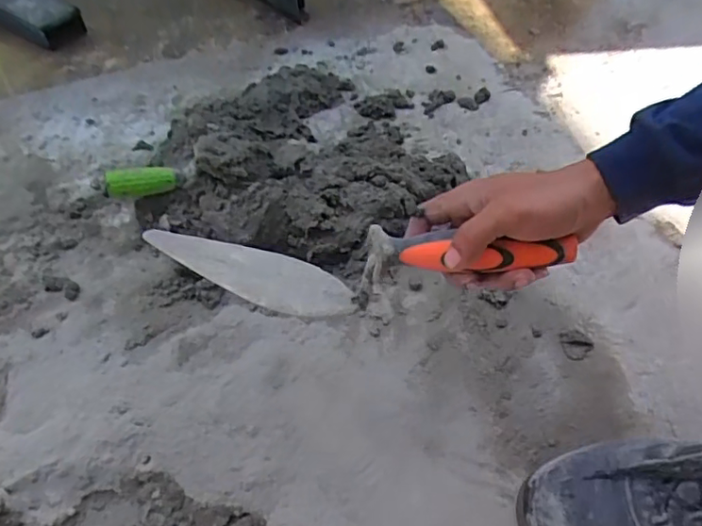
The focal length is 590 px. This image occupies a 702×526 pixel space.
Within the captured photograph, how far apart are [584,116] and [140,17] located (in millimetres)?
742

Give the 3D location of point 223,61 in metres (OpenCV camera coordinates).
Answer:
(-0.198, -0.312, 0.915)

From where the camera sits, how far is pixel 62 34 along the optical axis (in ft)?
3.090

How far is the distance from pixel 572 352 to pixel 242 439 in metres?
0.341

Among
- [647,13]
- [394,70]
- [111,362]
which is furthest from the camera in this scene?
[647,13]

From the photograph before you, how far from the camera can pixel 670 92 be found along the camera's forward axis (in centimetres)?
97.9

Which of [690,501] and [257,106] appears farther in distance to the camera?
[257,106]

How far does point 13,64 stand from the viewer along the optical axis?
95.0 centimetres

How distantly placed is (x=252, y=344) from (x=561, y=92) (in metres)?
0.628

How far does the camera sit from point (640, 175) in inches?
14.95

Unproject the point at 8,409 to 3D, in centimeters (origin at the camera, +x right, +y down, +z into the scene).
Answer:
(-33.9, 14.5, 59.1)

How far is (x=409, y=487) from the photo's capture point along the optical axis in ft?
1.727

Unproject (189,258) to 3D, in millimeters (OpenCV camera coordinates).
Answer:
(-117, -3, 429)

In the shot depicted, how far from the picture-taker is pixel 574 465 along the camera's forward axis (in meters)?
0.483

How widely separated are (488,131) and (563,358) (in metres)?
0.363

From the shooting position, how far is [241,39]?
94.7 centimetres

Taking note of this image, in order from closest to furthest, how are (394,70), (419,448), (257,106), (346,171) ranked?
1. (419,448)
2. (346,171)
3. (257,106)
4. (394,70)

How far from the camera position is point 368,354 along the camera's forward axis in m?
0.616

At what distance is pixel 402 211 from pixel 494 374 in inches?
8.46

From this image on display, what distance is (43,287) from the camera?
67.5 centimetres

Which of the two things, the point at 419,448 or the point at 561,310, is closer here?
the point at 419,448

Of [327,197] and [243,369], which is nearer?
[243,369]

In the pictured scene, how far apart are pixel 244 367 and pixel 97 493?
17.0cm
